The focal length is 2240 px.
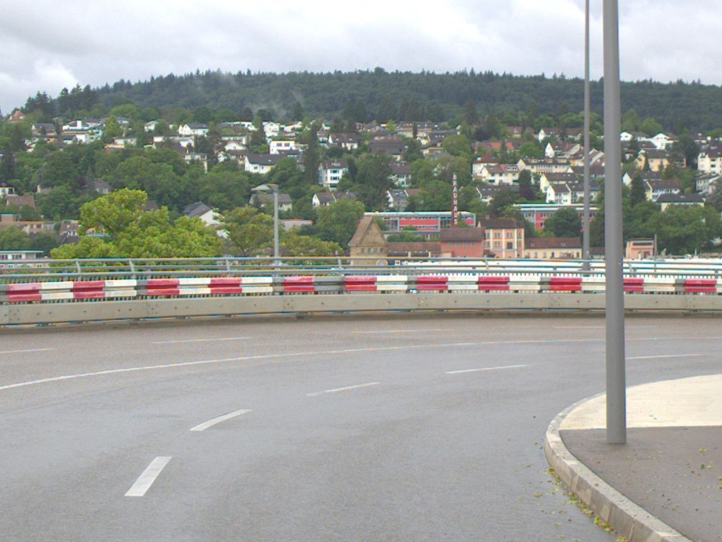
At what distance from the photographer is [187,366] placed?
3133cm

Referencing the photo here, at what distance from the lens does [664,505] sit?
13.7m

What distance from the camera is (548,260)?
5152 centimetres

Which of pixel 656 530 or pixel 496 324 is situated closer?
pixel 656 530

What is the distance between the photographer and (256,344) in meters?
37.6

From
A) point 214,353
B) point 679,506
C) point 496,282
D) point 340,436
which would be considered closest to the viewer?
point 679,506

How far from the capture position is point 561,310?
51.4 meters

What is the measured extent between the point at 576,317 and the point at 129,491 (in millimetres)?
36278

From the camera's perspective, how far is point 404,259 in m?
48.7

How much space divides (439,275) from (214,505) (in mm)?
34445

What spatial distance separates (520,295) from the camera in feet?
166

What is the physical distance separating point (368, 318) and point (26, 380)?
2060 centimetres

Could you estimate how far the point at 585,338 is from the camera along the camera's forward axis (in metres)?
43.2

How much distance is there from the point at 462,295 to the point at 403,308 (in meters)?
1.82

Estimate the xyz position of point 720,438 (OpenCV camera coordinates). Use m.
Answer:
(3.12, 1.45, 19.50)

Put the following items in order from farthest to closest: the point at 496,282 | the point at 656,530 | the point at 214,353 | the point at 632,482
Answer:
the point at 496,282
the point at 214,353
the point at 632,482
the point at 656,530

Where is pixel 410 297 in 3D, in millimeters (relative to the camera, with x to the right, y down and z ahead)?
(1078, 563, 48507)

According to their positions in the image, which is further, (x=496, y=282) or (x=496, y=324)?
(x=496, y=282)

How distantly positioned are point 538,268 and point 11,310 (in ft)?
51.2

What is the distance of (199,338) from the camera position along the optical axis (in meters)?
39.1

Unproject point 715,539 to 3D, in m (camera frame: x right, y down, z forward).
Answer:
(1.89, 1.42, 11.95)

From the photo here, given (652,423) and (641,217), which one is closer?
(641,217)

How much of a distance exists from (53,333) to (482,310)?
13212 mm
